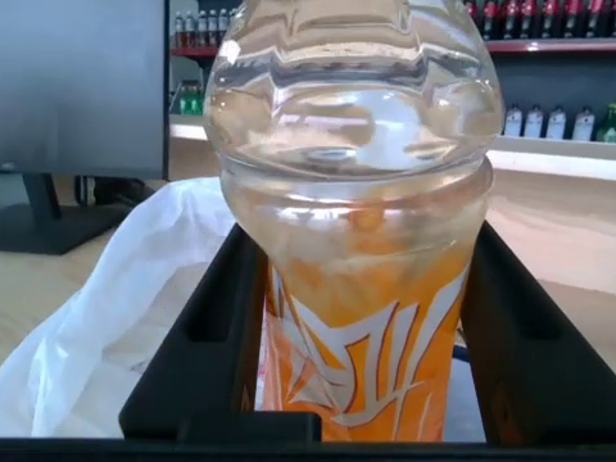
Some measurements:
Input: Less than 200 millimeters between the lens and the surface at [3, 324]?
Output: no
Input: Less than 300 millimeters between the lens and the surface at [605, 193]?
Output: no
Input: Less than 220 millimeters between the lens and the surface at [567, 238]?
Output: no
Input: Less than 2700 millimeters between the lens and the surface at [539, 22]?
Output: yes
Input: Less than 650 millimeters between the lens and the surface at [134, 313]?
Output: yes
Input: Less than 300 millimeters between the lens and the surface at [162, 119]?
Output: no
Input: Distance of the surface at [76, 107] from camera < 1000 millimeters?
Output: yes
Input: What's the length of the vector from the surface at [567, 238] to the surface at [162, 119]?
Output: 580 millimeters
